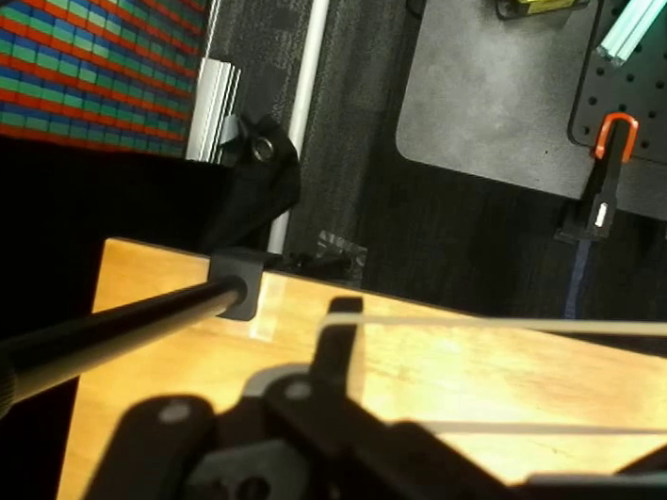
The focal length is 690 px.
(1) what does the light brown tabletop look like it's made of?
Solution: it looks like it's made of wood.
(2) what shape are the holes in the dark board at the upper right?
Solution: the holes are round.
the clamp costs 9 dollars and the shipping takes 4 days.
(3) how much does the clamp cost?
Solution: the clamp costs 9 dollars.
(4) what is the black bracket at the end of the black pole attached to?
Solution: the edge of the wooden tabletop
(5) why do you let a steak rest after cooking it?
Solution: so it keeps its juices
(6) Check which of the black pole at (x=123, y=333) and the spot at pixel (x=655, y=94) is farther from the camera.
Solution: the spot at pixel (x=655, y=94)
